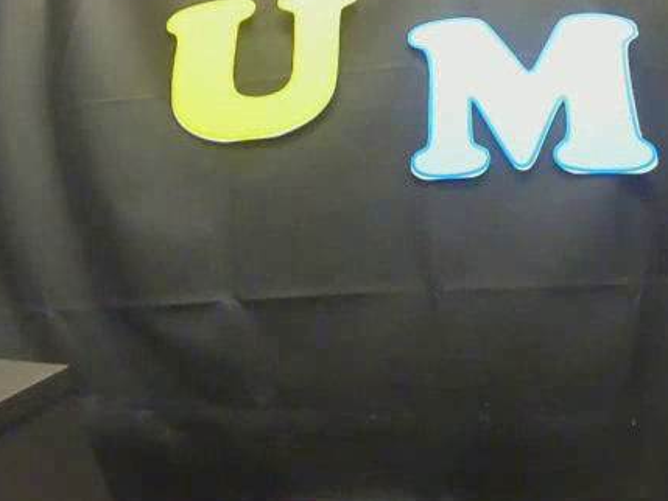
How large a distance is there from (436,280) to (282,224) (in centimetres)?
24.5

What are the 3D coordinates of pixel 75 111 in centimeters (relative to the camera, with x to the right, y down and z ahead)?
(-46.9, -29.7, 79.3)

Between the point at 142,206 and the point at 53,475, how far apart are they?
62.7 cm

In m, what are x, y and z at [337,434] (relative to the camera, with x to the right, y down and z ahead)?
(-0.004, 0.321, 0.738)

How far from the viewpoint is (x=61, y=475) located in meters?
0.231

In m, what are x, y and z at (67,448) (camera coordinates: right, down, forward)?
(-0.160, 0.117, 0.243)

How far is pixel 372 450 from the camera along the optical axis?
725 millimetres

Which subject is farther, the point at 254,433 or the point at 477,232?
the point at 254,433

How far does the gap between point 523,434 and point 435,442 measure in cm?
13.6

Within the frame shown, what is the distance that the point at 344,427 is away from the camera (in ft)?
2.411

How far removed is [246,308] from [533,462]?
515 mm

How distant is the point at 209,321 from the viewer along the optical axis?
77.6 cm

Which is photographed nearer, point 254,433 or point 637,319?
point 637,319

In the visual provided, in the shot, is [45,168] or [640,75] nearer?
[640,75]

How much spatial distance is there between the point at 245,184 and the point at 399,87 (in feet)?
0.917

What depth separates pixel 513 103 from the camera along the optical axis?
2.174ft

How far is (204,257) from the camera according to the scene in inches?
30.68

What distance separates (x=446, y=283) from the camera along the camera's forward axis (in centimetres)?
69.0

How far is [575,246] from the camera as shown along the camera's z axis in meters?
0.637

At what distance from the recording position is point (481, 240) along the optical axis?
67.6 centimetres

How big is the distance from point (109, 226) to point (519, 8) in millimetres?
743
